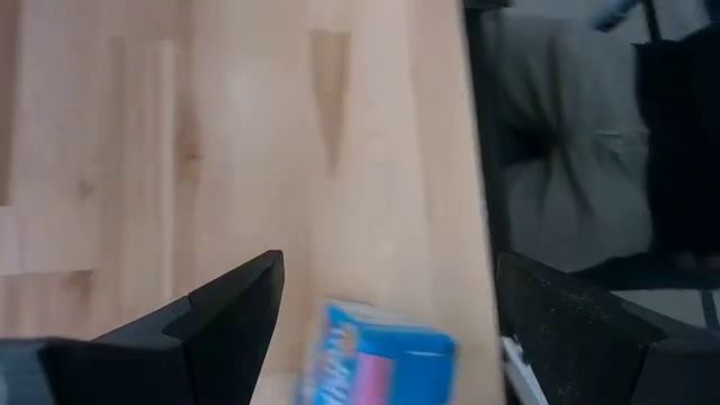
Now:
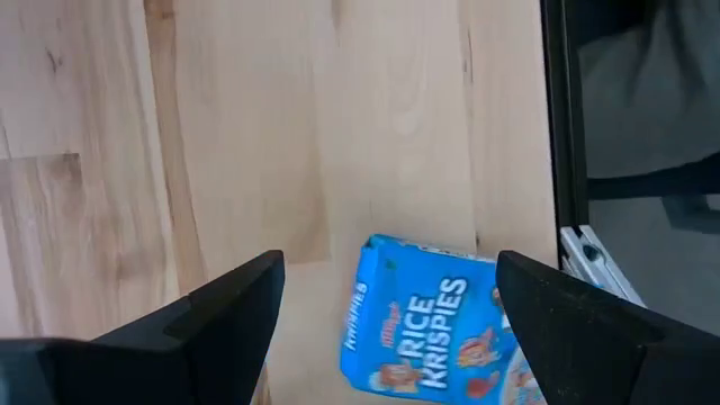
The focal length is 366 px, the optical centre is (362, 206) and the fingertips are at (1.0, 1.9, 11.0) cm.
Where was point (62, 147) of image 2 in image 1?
[78, 264]
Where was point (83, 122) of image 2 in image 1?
[103, 242]
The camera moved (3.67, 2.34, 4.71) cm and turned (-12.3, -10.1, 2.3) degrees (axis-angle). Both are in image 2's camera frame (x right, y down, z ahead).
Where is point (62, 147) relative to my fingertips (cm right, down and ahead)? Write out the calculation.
Same point in image 1: (78, 264)
Lens distortion: small
Corrected for the turn = (78, 264) rotated by (12.3, 10.1, -2.3) degrees = (173, 192)
Disparity in x = 173 - 62 = 111 px
Pixels from centre = 173 - 362 = -189 px
Depth = (focal length * move right - pixels from centre * move ahead) / disparity = (366 * 3.67 - (-189) * 4.71) / 111 = (1343.22 - (-890.19)) / 111 = 2233.41 / 111 = 20.1 cm
Right of the camera: about -16.7 cm
Down from the camera: about -3.2 cm
From the fingertips = (right, down, depth) - fingertips = (-16.7, -3.2, 20.1) - (1.0, 1.9, 11.0) = (-17.7, -5.1, 9.1) cm
Between the fingers? no
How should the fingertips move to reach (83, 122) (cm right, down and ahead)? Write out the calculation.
Same point in image 1: (103, 242)
Lens distortion: small
Corrected for the turn = (103, 242) rotated by (12.3, 10.1, -2.3) degrees = (190, 171)
Disparity in x = 190 - 83 = 107 px
Pixels from centre = 190 - 362 = -172 px
Depth = (focal length * move right - pixels from centre * move ahead) / disparity = (366 * 3.67 - (-172) * 4.71) / 107 = (1343.22 - (-810.12)) / 107 = 2153.34 / 107 = 20.1 cm
Right of the camera: about -15.5 cm
Down from the camera: about -4.7 cm
From the fingertips = (right, down, depth) - fingertips = (-15.5, -4.7, 20.1) - (1.0, 1.9, 11.0) = (-16.5, -6.6, 9.1) cm
Between the fingers? no
